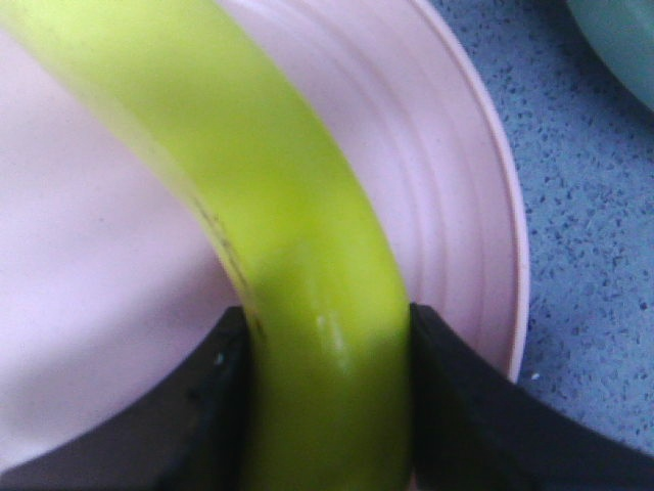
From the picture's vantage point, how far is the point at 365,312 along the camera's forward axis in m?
0.093

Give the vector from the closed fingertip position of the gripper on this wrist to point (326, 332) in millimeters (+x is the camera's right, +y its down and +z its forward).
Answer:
(0, -14, -25)

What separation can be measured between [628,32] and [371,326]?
0.320 ft

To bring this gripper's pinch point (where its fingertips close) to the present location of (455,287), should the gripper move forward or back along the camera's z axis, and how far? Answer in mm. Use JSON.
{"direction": "forward", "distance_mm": 19}

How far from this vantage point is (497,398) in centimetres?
7.6

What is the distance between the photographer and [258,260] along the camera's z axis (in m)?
0.092

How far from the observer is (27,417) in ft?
0.397

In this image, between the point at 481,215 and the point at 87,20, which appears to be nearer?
the point at 87,20

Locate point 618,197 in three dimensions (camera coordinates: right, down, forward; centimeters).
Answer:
(9.5, -0.9, 16.6)

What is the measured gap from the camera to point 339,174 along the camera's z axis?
9.7 cm

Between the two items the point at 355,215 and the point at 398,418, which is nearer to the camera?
the point at 398,418

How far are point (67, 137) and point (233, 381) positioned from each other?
8.6 centimetres

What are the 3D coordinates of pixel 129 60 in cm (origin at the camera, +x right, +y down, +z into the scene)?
(-3.6, -3.0, 9.2)

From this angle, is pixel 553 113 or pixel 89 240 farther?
pixel 553 113

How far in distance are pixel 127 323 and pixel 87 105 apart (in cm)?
5.5

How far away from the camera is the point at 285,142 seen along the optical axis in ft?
0.305

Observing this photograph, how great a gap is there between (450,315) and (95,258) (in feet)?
0.306

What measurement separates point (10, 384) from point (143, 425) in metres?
0.073

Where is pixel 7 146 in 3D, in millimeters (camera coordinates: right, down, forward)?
(-82, -20, 130)

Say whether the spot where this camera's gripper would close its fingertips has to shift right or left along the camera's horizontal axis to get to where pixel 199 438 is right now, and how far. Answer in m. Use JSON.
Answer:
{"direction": "left", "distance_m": 0.016}

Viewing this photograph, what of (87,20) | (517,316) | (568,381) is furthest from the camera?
(568,381)

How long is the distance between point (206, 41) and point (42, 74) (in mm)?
68

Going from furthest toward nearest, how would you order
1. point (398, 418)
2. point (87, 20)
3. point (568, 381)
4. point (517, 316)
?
point (568, 381), point (517, 316), point (87, 20), point (398, 418)

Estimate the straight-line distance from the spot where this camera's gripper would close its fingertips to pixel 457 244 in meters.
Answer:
0.050

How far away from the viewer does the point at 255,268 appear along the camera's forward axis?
9.2 cm

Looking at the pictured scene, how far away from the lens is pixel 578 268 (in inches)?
6.24

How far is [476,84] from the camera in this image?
5.31 inches
